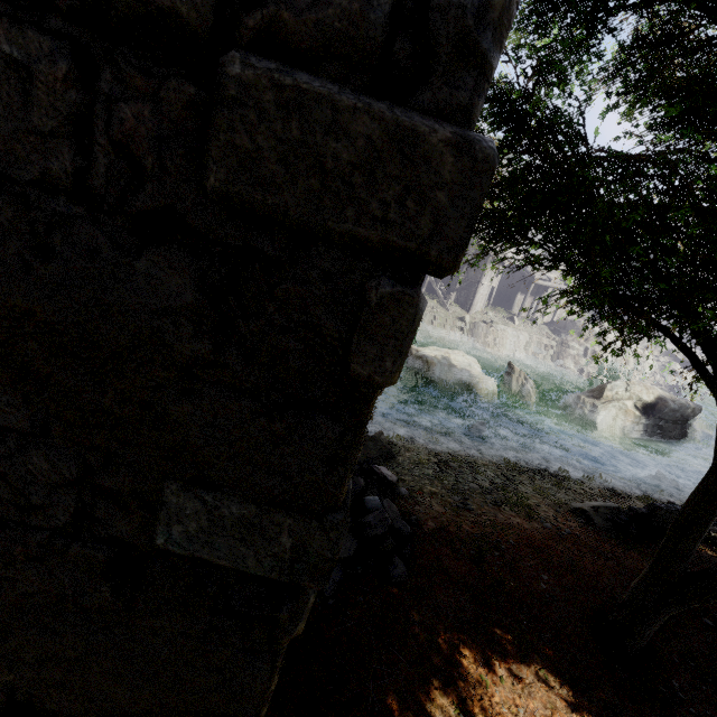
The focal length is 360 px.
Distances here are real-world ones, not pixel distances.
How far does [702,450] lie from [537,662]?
26847 mm

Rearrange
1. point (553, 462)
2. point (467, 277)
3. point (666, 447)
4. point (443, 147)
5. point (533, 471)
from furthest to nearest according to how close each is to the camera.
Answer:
point (467, 277) > point (666, 447) > point (553, 462) > point (533, 471) > point (443, 147)

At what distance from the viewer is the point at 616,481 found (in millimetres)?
14477

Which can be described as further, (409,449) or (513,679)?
(409,449)

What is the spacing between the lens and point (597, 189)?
4336 mm

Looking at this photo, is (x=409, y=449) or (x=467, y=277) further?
(x=467, y=277)

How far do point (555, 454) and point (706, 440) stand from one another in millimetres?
16698

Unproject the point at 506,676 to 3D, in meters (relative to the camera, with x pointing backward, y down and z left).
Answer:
(-4.92, 4.36, -2.04)

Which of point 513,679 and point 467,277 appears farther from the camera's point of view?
point 467,277

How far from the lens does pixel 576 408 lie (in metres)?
22.8

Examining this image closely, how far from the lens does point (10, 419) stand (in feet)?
4.05

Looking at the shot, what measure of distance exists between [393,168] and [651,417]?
28258mm

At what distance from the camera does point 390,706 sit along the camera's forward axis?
423 centimetres

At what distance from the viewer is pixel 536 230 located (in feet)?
18.4

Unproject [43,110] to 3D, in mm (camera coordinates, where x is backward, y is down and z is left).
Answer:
(-932, -645, 820)

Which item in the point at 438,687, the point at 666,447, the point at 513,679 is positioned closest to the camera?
the point at 438,687

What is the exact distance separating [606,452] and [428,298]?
25.0m

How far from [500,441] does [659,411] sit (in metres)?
13.9

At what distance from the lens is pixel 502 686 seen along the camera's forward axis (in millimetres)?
4789

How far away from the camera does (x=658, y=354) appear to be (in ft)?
142

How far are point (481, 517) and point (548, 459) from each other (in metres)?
7.95

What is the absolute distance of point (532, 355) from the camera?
35500mm

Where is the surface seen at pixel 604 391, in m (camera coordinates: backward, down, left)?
(-22.16, 2.04, -15.20)
